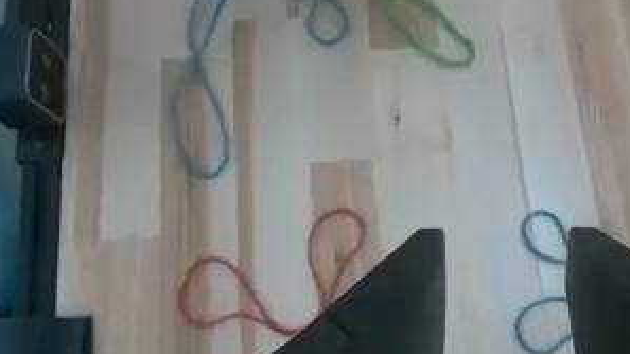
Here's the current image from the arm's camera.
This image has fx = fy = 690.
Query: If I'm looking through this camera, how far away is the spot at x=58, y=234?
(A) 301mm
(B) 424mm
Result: B
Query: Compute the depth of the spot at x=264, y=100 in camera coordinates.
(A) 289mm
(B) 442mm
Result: B
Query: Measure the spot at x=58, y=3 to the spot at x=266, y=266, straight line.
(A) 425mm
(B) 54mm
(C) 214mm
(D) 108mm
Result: C
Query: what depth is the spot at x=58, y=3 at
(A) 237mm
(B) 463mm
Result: B
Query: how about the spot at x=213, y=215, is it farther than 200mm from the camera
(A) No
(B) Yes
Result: B
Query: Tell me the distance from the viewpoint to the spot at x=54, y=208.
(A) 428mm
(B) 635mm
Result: A
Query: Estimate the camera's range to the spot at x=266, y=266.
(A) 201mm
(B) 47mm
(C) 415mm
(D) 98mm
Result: C
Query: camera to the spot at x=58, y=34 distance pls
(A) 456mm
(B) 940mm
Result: A
